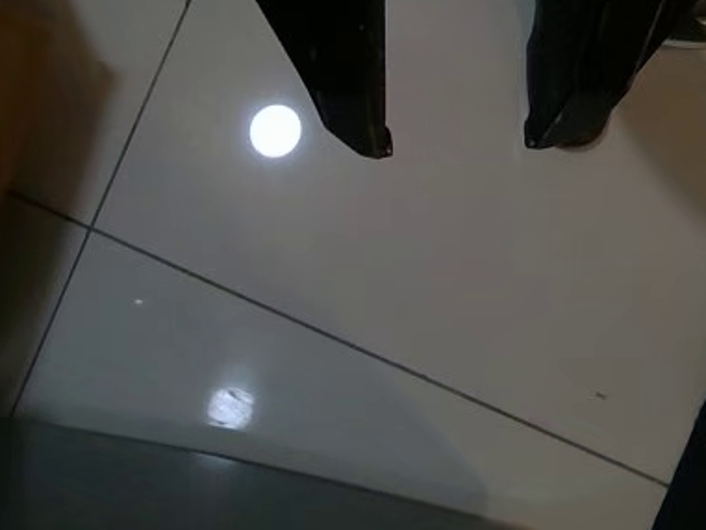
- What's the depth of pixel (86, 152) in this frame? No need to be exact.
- 66 cm.
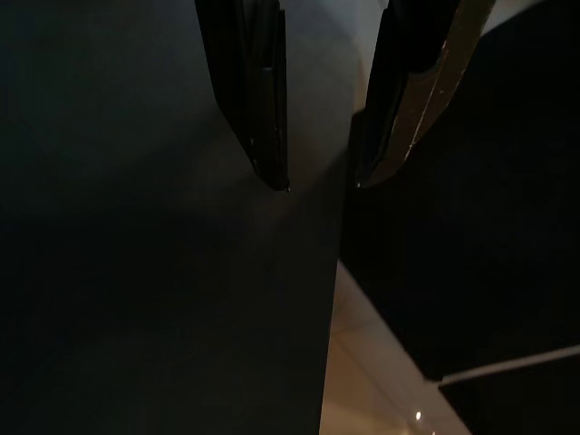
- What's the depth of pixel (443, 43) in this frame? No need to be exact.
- 6 cm.
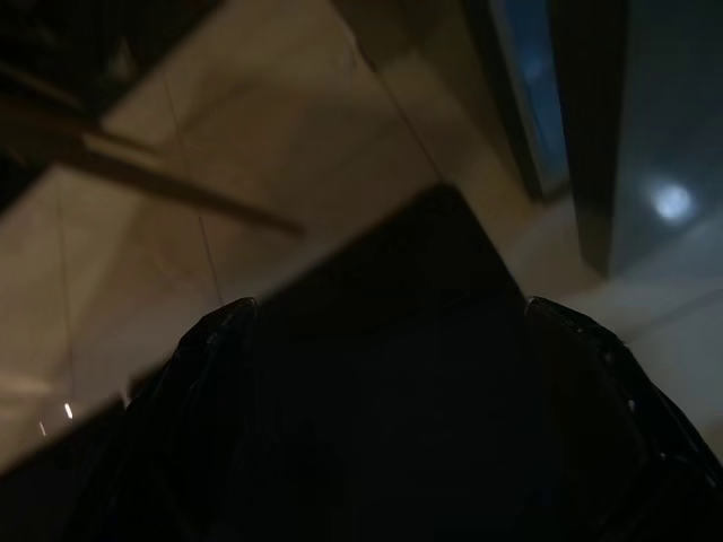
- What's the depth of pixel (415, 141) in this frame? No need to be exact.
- 95 cm.
